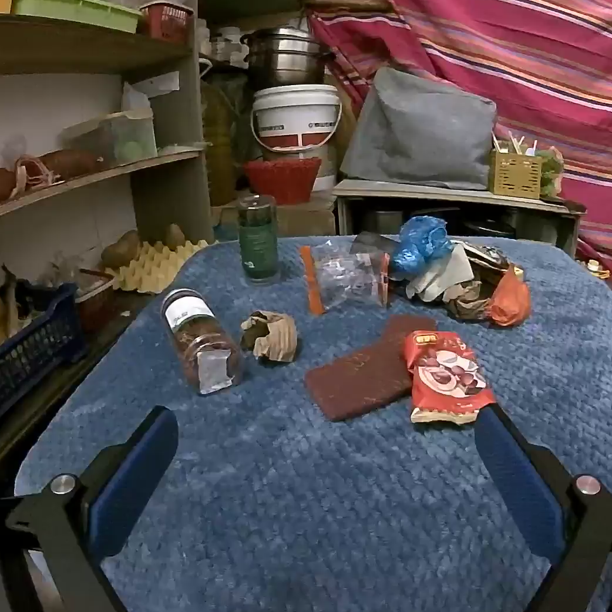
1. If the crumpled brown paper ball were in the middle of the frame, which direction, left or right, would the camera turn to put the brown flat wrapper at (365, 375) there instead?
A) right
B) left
A)
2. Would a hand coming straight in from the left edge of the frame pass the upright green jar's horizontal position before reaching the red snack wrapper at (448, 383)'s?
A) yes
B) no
A)
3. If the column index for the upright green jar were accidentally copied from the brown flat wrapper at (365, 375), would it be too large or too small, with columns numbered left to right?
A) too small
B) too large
B)
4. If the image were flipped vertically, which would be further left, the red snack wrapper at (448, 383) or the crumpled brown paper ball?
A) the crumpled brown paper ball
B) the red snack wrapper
A)
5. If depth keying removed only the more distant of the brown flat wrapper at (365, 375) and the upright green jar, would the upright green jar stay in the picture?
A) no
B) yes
A)
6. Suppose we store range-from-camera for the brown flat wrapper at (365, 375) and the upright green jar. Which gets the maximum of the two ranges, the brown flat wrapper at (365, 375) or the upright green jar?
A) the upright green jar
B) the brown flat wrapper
A)
